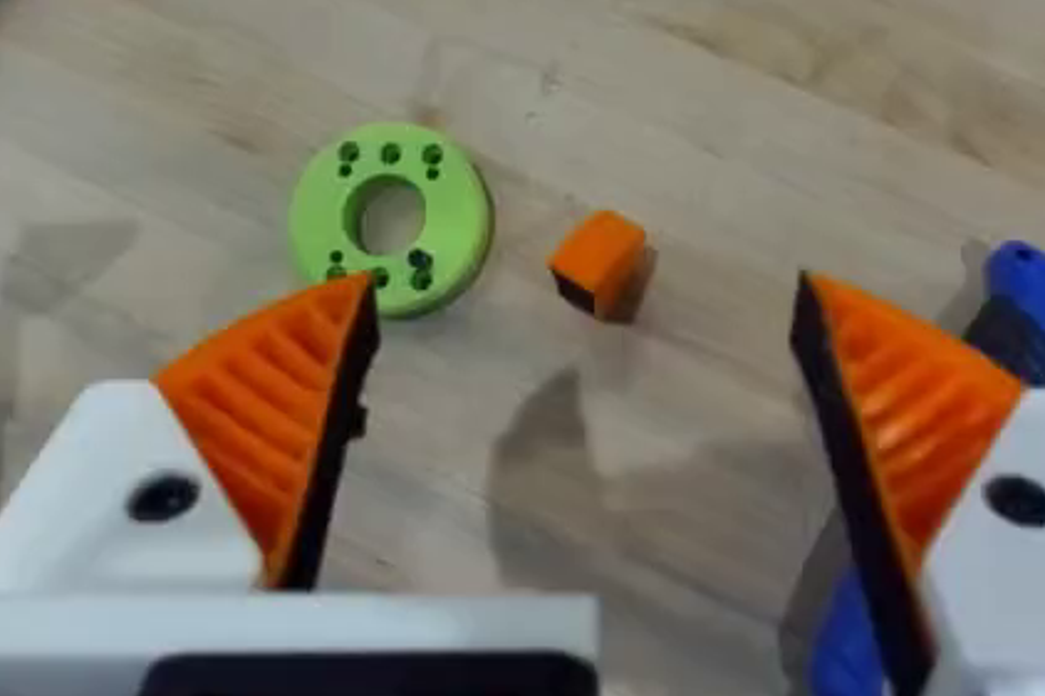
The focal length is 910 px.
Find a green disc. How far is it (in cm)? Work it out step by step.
Position in the image: (385, 152)
Edge pixels: (303, 172), (481, 258)
Span in pixels = sqrt((481 - 303)^2 + (258 - 172)^2) = 198 px
Actual span: about 9.2 cm
Depth = focal length * actual span / span in pixels = 910 * 9.2 / 198 = 42.3 cm
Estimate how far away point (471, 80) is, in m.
0.439
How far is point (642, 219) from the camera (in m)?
0.420
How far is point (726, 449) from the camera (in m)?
0.397
